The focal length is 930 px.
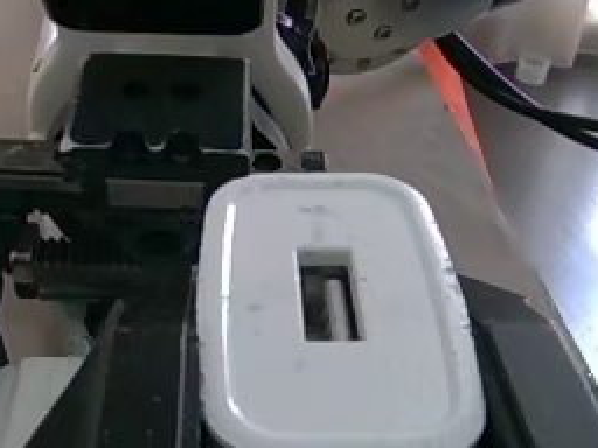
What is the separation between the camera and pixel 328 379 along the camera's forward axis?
74 mm

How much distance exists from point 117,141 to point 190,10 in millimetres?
29

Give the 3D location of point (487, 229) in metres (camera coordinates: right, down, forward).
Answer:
(0.052, 0.002, 0.264)

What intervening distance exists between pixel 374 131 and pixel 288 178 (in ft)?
0.70

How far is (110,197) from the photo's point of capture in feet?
0.60

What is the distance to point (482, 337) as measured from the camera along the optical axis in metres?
0.08

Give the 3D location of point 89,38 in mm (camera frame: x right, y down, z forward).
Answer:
(-43, -38, 187)

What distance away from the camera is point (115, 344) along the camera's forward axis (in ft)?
0.25

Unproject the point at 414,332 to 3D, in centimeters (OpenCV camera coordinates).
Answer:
(0.9, 0.9, 7.8)

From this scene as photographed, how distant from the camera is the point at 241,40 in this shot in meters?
0.19

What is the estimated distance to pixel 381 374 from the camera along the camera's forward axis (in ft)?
0.24

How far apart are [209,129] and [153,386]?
0.378 feet

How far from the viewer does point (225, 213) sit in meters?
0.09

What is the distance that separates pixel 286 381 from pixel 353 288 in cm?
1.4

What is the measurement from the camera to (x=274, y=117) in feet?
0.69

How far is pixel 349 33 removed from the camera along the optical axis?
0.28m

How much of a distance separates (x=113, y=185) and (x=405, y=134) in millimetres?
143
